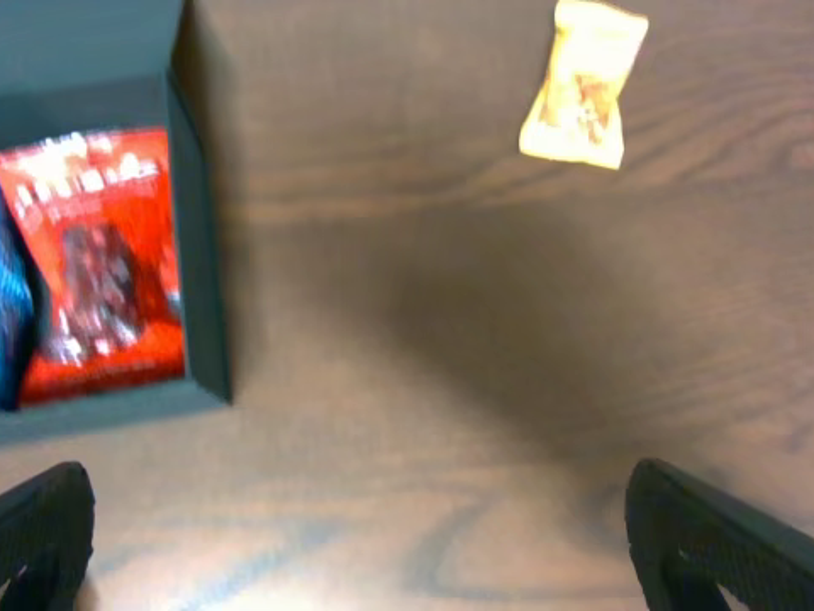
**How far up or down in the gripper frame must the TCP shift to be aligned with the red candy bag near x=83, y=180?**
Go 0.003 meters up.

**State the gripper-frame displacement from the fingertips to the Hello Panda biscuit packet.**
0.145 meters to the right, 0.022 meters up and 0.313 meters forward in the hand's frame.

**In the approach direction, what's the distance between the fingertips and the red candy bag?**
0.251 meters.

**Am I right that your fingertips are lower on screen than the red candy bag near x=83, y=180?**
Yes.

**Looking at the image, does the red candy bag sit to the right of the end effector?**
no

